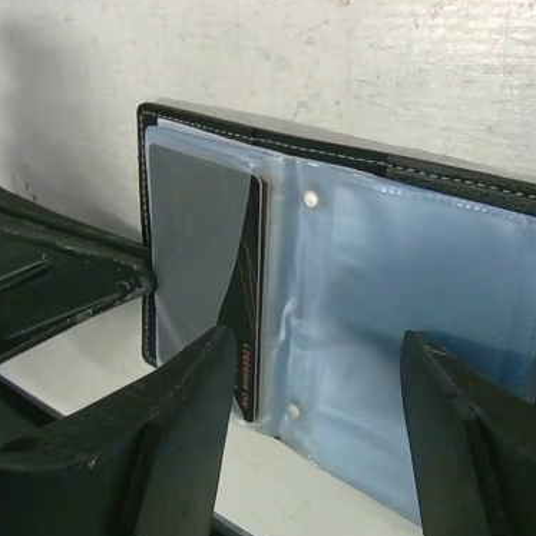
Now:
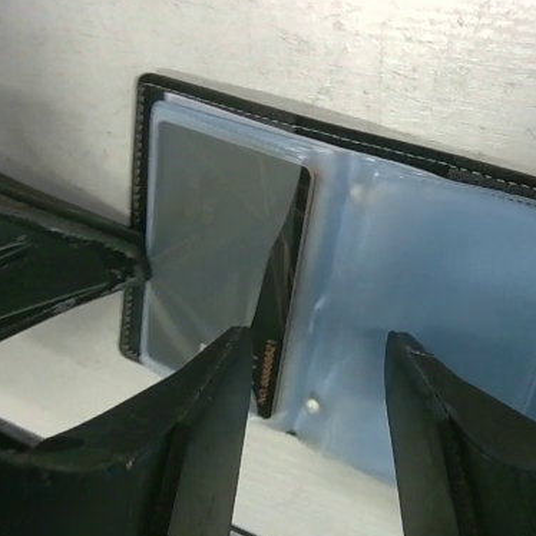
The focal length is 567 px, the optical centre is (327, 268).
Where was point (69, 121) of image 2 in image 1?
[108, 148]
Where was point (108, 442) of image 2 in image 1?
on the gripper
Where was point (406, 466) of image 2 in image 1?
on the gripper
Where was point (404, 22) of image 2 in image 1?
[366, 30]
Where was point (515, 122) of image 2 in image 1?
[475, 120]
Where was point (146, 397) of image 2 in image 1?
on the gripper
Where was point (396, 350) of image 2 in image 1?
on the gripper
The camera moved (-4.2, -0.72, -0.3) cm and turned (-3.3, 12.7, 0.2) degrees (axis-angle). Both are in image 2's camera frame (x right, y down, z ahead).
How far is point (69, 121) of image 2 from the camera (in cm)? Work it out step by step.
Same point in image 1: (108, 148)
Lens distortion: small
Without the rotation = (108, 148) rotated by (3.3, -12.7, -0.2) degrees = (-58, 97)
Shift in x = -58 - 69 = -127 px
Pixels from centre = -58 - 327 = -385 px
Depth = (focal length * move right - pixels from centre * move ahead) / shift = (567 * (-4.2) - (-385) * (-0.3)) / (-127) = (-2381.4 - 115.5) / (-127) = -2496.9 / (-127) = 19.7 cm
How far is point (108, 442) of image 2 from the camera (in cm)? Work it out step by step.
Same point in image 1: it moves with the camera, so can't triangulate
Depth ≈ 7.4 cm
